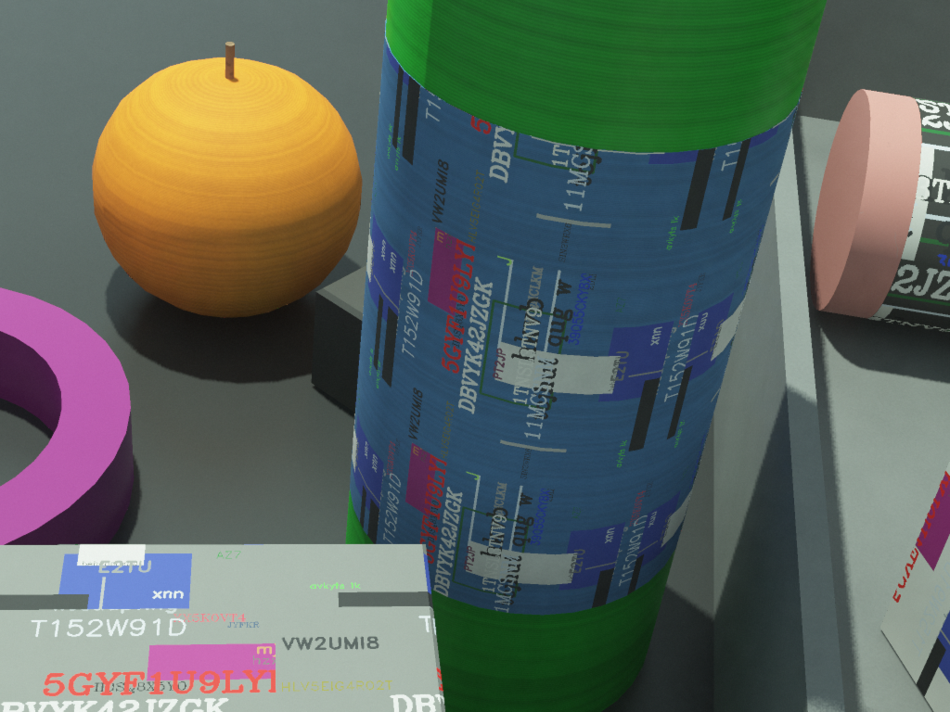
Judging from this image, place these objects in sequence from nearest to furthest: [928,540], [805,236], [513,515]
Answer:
[513,515], [928,540], [805,236]

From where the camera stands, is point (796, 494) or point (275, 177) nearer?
point (796, 494)

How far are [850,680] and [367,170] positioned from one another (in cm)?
25.3

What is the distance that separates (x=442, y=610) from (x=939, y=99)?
0.353m

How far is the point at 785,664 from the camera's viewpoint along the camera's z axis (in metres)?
0.267

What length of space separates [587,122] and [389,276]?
5.8 cm

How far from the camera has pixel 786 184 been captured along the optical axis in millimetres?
383

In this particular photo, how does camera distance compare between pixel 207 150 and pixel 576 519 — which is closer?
pixel 576 519

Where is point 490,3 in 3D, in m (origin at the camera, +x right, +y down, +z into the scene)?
(0.002, -0.055, 0.225)

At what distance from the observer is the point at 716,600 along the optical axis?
1.182ft

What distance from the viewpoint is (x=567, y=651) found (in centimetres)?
31.0

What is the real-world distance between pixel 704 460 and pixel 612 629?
0.104m

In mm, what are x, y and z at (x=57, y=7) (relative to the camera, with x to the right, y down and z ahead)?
(-168, -140, 584)

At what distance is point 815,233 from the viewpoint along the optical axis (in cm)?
48.3

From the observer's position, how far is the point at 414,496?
11.50 inches

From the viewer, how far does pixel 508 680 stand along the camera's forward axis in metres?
0.313

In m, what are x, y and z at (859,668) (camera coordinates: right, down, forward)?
(0.092, 0.075, 0.348)

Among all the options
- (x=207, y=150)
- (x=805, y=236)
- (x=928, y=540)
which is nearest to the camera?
(x=928, y=540)

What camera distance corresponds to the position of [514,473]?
0.277 m

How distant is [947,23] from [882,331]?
151 mm

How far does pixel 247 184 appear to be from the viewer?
388mm

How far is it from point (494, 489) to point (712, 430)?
15.2 centimetres

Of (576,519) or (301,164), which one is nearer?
(576,519)
